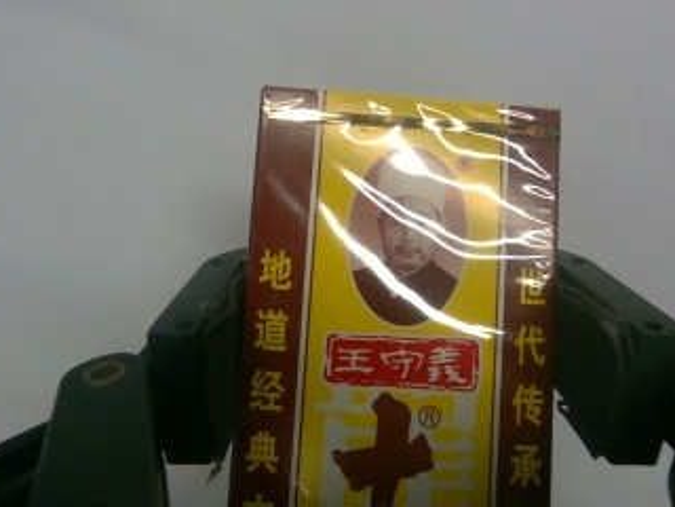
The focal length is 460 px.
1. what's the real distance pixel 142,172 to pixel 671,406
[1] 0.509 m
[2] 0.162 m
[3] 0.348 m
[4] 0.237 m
2
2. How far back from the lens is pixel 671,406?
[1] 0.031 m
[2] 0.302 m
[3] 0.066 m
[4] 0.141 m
3
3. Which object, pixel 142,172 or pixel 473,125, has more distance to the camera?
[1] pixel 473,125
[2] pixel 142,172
2
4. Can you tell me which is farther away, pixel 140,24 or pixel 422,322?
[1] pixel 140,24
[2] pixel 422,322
1
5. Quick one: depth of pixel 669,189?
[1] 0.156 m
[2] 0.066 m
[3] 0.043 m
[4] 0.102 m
1
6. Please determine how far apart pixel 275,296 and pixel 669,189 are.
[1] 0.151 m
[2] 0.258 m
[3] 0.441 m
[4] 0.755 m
1
